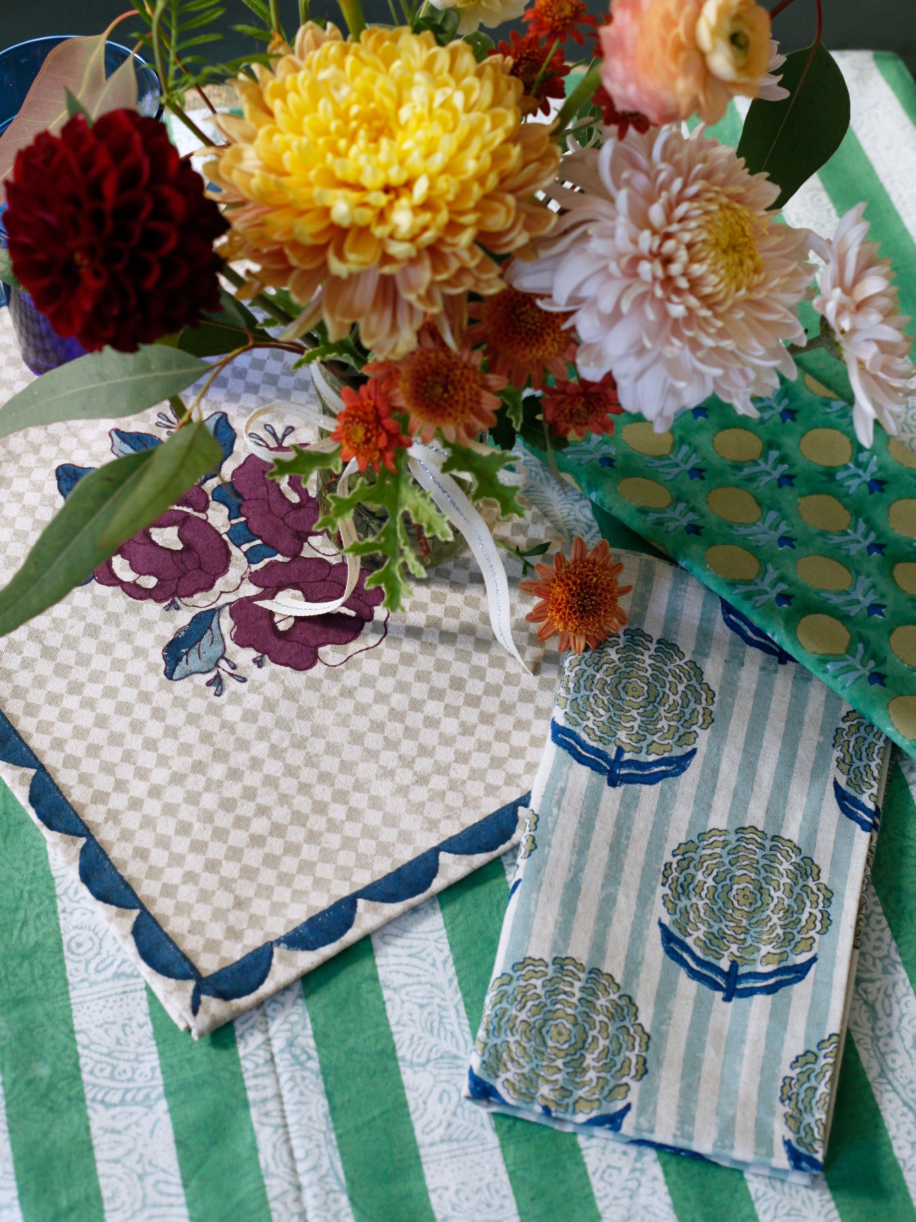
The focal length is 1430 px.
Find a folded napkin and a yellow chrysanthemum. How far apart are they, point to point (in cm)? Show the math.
Folded napkin: pixel (685, 891), depth ≈ 62.6 cm
Yellow chrysanthemum: pixel (381, 178), depth ≈ 44.0 cm
Gap in the image plane ≈ 28.4 cm
Depth gap = 62.6 - 44.0 = 18.6 cm
Total distance = sqrt(gap in the image plane^2 + depth gap^2) = sqrt(28.4^2 + 18.6^2) = 33.9 cm
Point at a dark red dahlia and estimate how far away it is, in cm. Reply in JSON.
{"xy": [114, 232], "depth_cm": 43.6}
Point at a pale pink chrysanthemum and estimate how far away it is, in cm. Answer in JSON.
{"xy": [673, 271], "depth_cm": 46.1}
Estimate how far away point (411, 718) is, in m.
0.668
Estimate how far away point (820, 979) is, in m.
0.609
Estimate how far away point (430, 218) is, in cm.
44.1
